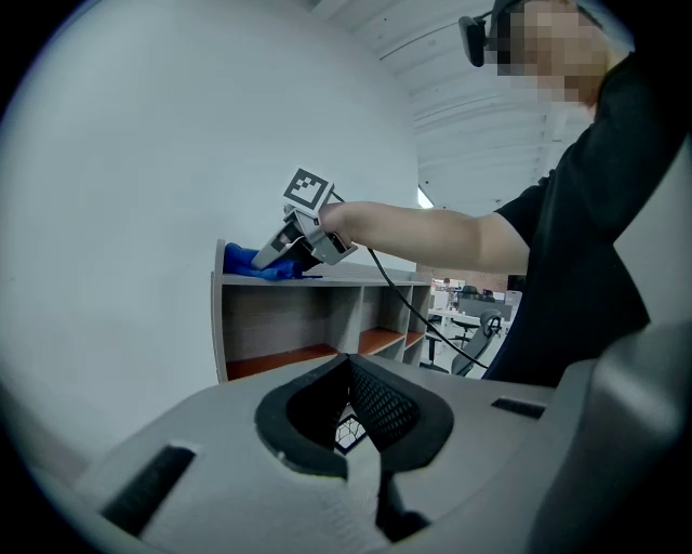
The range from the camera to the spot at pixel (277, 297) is 39.1 cm.
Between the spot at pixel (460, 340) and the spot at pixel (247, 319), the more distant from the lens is the spot at pixel (460, 340).
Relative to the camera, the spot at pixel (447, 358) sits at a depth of 240.1 cm.
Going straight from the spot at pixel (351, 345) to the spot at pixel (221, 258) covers 37.0 cm.
